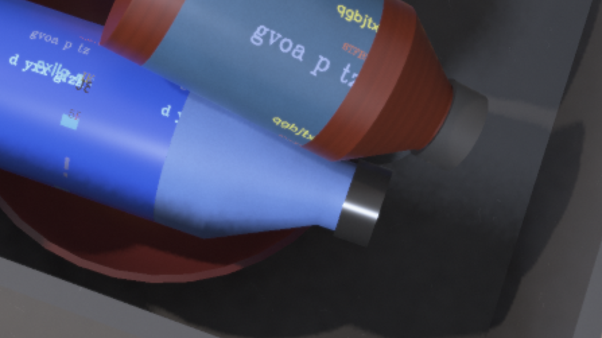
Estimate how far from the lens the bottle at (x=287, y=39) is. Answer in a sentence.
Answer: From the viewpoint of this photo, the bottle at (x=287, y=39) is 47.1 centimetres away.
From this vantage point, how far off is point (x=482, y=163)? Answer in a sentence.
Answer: The estimated depth of point (x=482, y=163) from the camera is 64.6 centimetres.
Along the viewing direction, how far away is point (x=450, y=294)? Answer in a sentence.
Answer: Point (x=450, y=294) appears at a camera distance of 62.7 centimetres.
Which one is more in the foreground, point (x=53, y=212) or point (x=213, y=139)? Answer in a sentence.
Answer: From the camera's viewpoint, the closer of point (x=53, y=212) and point (x=213, y=139) is point (x=213, y=139).
